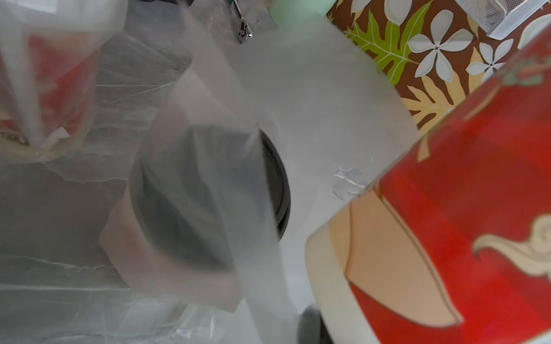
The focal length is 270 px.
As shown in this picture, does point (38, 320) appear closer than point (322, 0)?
Yes

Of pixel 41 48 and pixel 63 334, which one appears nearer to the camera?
pixel 41 48

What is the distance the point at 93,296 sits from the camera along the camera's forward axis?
0.25 meters

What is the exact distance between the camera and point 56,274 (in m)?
0.25

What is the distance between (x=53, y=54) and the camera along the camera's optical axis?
0.552ft

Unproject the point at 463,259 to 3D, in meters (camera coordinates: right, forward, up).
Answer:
(0.039, 0.051, -0.017)

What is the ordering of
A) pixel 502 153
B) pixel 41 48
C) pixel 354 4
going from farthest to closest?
pixel 354 4
pixel 41 48
pixel 502 153

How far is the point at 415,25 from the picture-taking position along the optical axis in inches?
25.23

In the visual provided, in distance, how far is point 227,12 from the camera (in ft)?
1.68

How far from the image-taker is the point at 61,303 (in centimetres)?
24.2

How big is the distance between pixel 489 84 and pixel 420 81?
2.349ft

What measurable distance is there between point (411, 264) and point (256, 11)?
0.60 metres

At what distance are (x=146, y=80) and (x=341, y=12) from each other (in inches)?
25.37

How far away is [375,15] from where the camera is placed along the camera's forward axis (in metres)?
0.71

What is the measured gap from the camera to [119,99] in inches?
13.34

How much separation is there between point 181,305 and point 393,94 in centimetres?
67.1

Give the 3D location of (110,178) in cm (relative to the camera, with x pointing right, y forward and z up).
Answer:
(-16.1, 29.8, -0.6)
